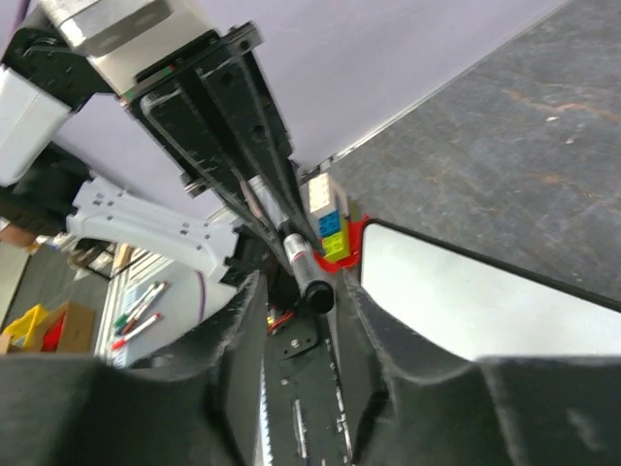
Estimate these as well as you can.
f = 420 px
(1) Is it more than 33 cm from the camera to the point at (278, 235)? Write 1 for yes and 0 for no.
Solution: 0
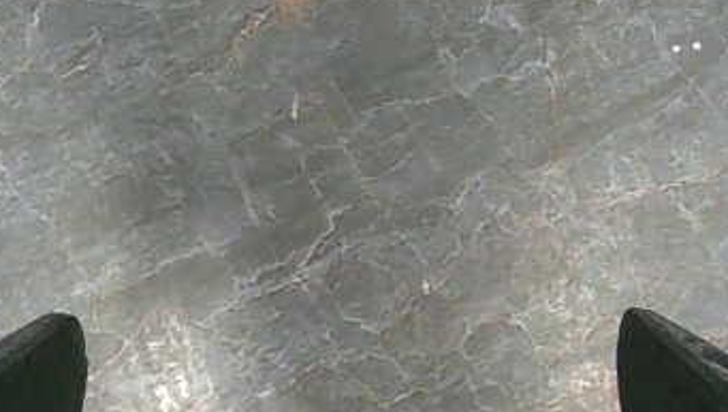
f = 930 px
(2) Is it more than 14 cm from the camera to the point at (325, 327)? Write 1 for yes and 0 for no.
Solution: 1
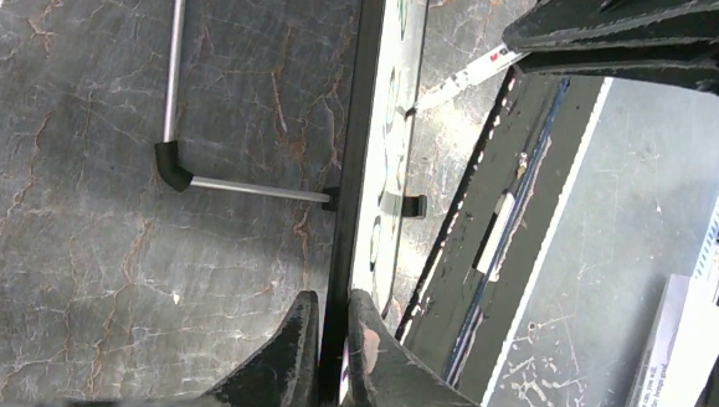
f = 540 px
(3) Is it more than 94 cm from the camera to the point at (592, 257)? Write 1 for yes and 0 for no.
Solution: 0
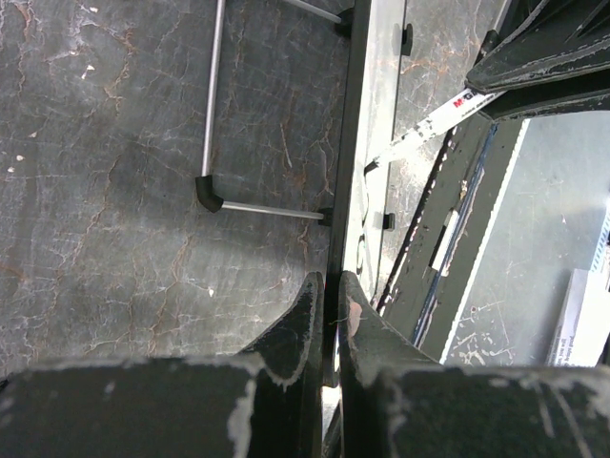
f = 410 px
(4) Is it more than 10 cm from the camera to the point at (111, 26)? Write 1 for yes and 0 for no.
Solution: 1
